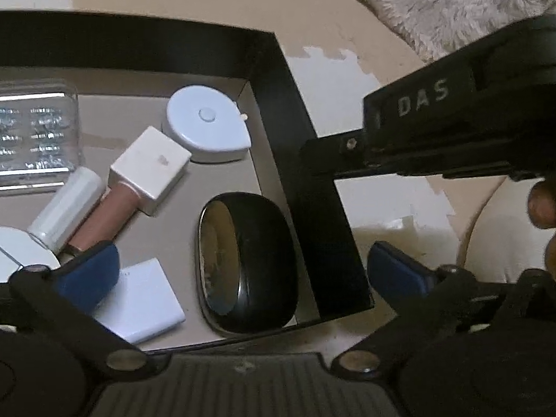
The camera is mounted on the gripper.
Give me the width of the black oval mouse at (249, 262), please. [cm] ~5.2 cm
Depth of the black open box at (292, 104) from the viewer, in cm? ~22.4 cm
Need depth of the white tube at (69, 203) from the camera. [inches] ~7.0 in
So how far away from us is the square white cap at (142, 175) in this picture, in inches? ~8.1 in
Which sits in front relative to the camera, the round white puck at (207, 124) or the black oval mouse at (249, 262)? the black oval mouse
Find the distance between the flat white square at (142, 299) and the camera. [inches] ~6.6 in
